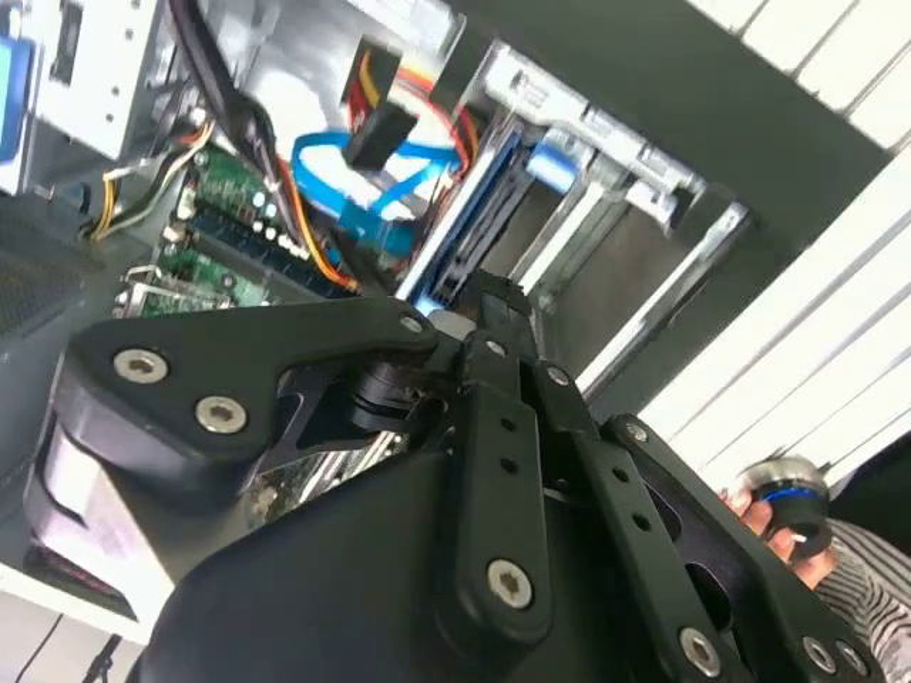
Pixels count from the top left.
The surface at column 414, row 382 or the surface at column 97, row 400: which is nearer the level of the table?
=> It's the surface at column 414, row 382.
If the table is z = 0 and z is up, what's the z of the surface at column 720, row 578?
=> Its height is 11.4in.
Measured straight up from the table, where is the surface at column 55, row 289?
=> It's 3.3in up.
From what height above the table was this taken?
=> The camera is at 14.1in.
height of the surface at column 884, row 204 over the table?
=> Its height is 0.0in.
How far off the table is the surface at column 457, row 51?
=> It's 6.7in up.
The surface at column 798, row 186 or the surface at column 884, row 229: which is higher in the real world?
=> The surface at column 798, row 186 is higher.
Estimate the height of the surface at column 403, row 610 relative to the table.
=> It's 12.6in up.
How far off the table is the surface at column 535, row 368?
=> Its height is 9.7in.
